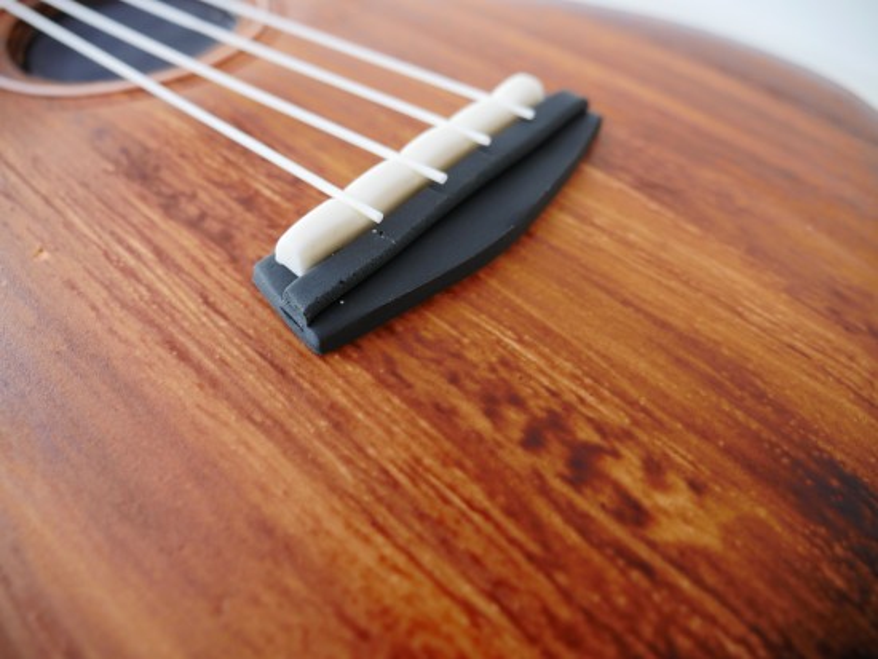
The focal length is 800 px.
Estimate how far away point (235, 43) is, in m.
0.195
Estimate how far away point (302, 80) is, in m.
0.189
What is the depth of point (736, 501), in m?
0.122
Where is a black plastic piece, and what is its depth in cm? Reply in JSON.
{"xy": [436, 230], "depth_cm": 15.0}
